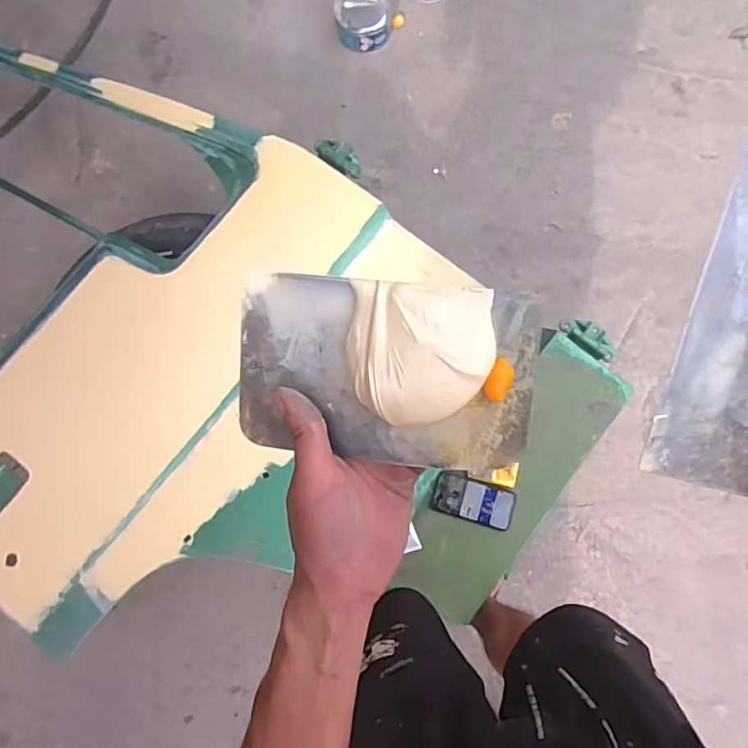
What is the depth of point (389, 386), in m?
0.298
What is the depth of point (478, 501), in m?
0.992
